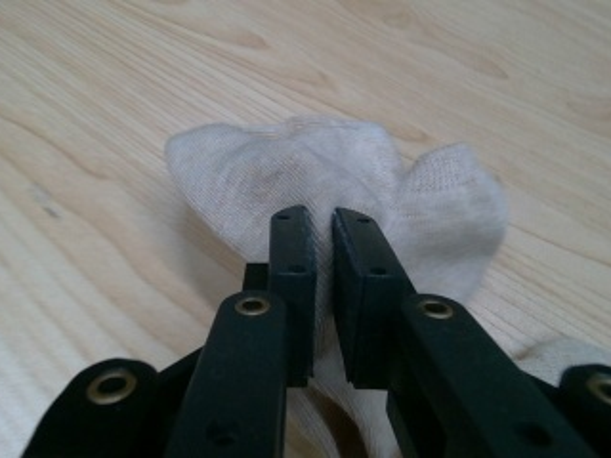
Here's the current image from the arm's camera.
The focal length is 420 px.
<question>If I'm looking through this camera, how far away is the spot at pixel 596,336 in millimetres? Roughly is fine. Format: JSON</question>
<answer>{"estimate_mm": 141}</answer>
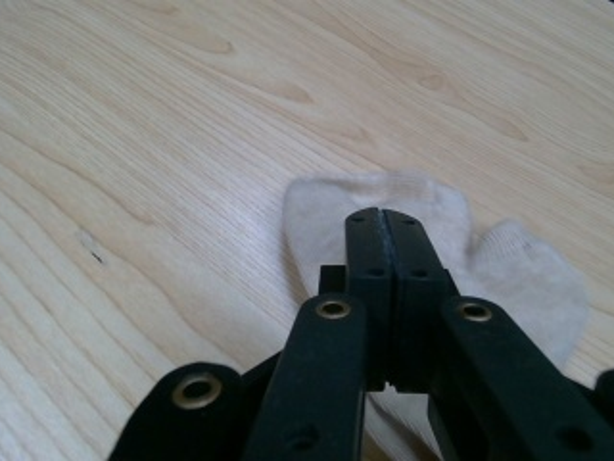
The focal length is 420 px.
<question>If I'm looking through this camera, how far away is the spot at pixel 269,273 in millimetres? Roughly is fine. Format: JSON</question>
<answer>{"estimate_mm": 156}</answer>
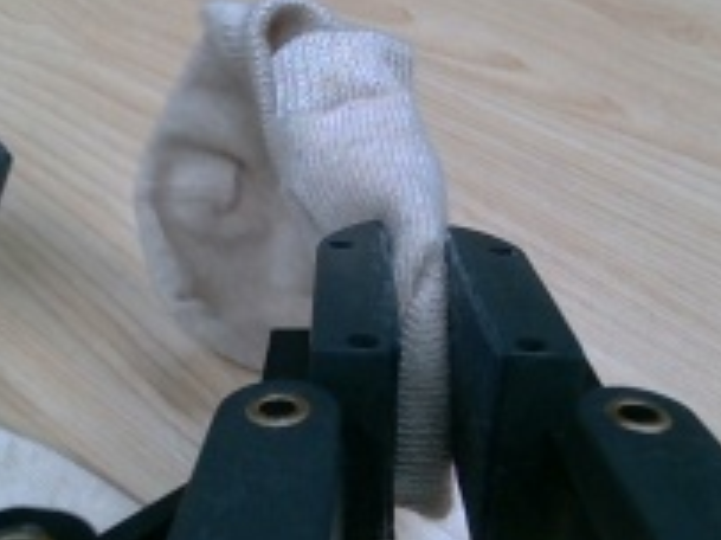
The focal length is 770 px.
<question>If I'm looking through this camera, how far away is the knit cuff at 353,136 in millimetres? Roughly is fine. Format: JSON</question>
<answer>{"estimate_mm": 117}</answer>
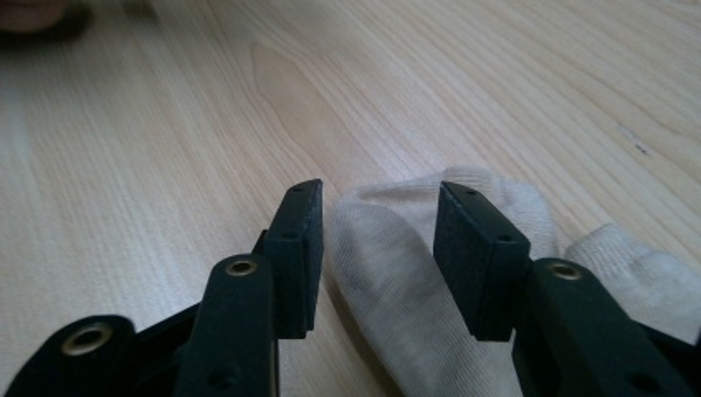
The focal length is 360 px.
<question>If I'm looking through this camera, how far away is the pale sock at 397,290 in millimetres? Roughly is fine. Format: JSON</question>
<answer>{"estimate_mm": 98}</answer>
